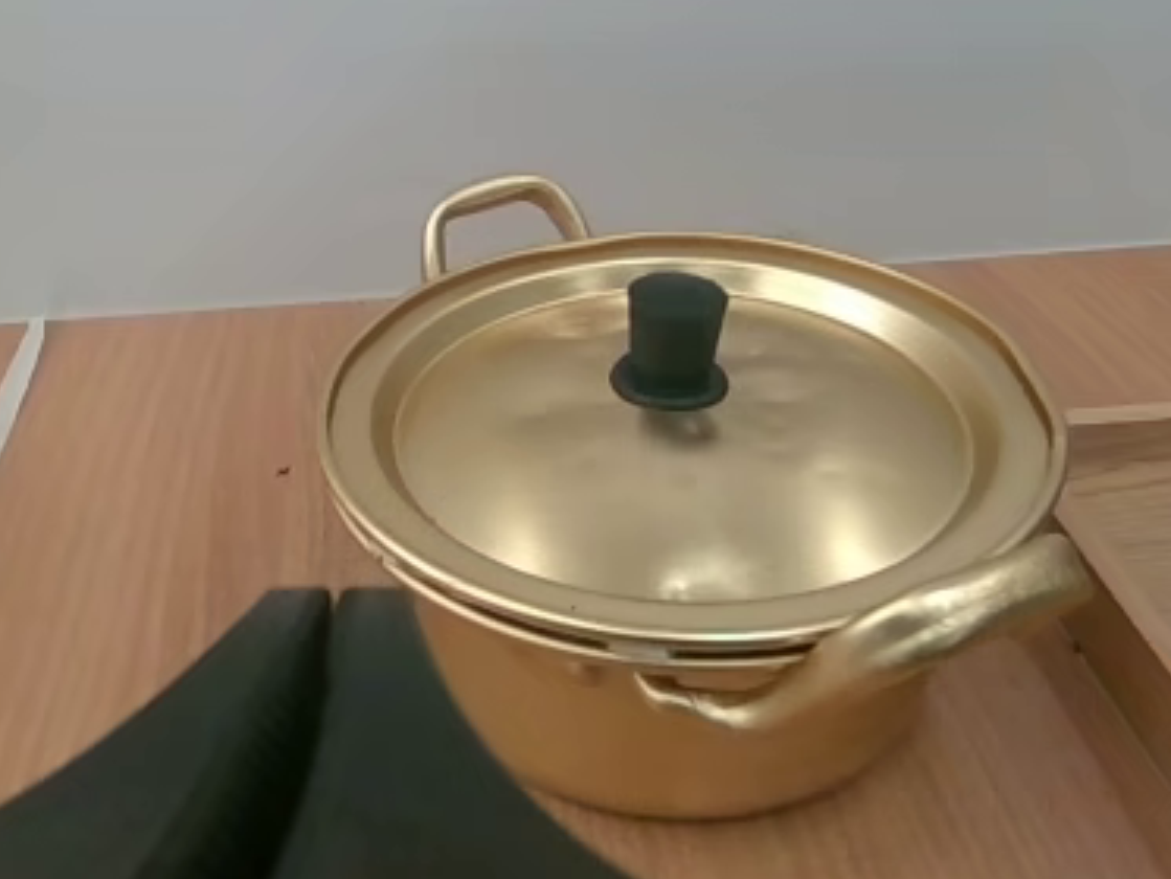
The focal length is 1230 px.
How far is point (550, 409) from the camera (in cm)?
29.0
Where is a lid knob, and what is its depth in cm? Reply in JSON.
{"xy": [667, 372], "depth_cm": 28.1}
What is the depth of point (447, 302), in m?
0.341
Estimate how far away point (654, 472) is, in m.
0.264
